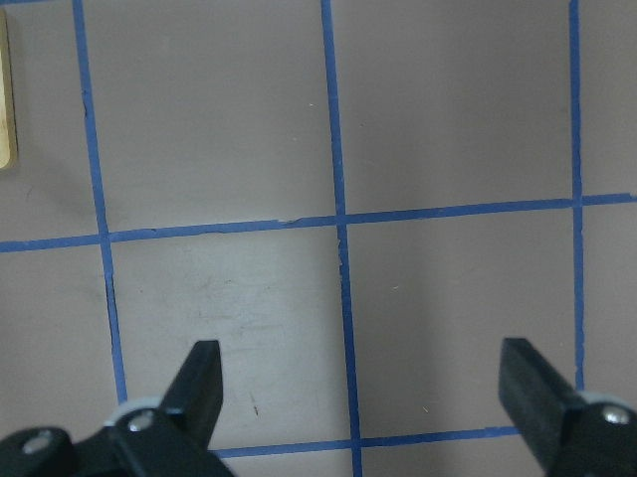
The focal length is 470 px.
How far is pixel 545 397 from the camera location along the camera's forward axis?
4.44 inches

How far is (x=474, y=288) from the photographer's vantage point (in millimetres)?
475

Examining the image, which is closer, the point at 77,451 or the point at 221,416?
the point at 77,451

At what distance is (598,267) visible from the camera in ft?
1.55

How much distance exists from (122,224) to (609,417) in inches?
17.91

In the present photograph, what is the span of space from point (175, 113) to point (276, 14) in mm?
137

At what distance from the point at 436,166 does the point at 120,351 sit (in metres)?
0.37

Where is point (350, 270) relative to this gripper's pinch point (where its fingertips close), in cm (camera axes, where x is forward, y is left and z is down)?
(31.3, -1.3, -0.4)

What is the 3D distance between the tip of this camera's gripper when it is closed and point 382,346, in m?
0.33

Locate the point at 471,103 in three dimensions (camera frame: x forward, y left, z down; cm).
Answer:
(45.8, -14.2, -13.1)

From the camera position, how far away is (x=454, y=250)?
18.54 inches

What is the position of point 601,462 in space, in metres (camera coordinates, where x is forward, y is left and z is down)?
(0.078, -0.046, 0.038)

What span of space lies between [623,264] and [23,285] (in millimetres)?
610

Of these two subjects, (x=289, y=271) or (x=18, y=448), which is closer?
(x=18, y=448)

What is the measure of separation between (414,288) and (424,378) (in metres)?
0.10

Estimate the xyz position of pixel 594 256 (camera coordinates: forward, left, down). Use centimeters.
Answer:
(47.3, -27.3, 2.0)

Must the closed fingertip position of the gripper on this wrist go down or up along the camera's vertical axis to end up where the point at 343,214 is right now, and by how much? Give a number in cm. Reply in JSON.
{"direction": "up", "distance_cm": 6.2}

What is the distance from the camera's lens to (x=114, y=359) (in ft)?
1.57

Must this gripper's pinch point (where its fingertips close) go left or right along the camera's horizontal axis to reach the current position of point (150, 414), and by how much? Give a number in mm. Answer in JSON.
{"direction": "left", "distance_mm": 50}

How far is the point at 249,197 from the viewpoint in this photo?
46.4 cm

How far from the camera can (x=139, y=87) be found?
453mm

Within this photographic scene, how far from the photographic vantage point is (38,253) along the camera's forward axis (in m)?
0.47

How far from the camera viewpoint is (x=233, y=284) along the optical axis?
1.548 feet

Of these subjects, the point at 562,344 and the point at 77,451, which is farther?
the point at 562,344

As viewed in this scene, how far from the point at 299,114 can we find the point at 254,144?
53 millimetres
